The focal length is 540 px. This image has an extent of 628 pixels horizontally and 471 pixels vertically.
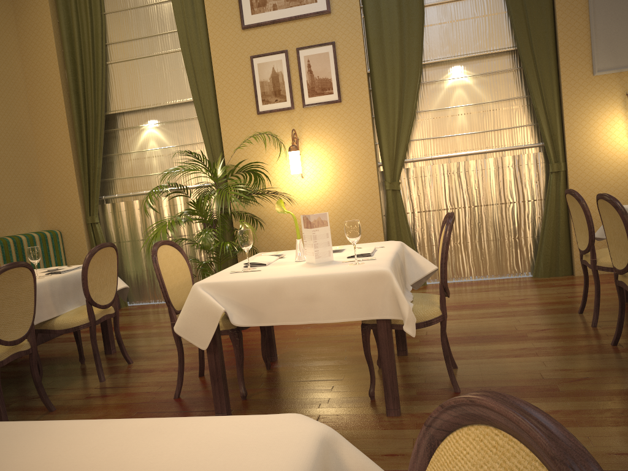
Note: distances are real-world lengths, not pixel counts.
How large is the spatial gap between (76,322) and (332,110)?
3276 millimetres

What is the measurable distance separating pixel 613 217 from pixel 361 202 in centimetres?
294

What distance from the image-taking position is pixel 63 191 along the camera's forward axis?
646 centimetres

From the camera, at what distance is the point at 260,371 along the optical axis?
142 inches

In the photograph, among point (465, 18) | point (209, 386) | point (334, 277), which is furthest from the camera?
point (465, 18)

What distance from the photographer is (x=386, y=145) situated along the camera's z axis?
5636 millimetres

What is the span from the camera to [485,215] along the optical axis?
223 inches

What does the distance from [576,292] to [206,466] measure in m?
4.58

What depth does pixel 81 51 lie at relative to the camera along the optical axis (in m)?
6.26

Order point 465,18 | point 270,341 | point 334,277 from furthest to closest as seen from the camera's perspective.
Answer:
point 465,18, point 270,341, point 334,277

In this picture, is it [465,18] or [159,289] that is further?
[159,289]

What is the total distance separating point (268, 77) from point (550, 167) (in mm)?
3021

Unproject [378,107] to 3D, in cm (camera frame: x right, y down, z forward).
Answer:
(66, -133, 562)

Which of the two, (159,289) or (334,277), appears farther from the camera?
(159,289)

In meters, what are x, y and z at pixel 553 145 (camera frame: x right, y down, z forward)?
(2.35, -0.89, 5.33)

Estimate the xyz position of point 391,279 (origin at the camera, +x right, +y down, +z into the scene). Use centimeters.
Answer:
(37, 21, 258)

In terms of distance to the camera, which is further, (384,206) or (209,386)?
(384,206)

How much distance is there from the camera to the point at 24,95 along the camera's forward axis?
6367mm

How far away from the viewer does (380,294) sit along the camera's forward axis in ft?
8.59

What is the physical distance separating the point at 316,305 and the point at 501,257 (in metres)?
3.58

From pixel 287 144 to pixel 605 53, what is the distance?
10.5 feet

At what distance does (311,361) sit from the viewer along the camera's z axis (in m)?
3.71

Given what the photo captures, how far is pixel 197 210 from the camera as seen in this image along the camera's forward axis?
5.28 m
